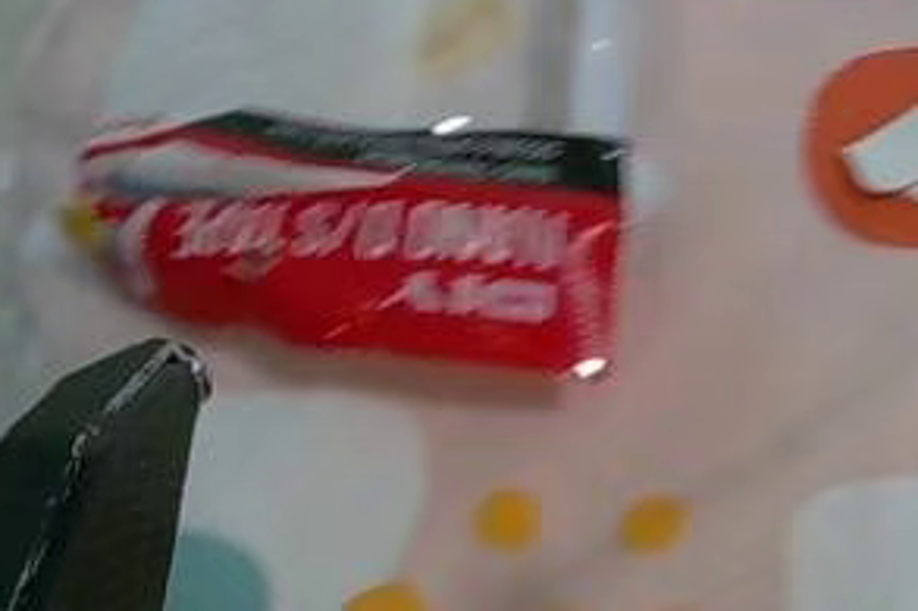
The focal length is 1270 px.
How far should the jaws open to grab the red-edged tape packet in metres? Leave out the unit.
0.043
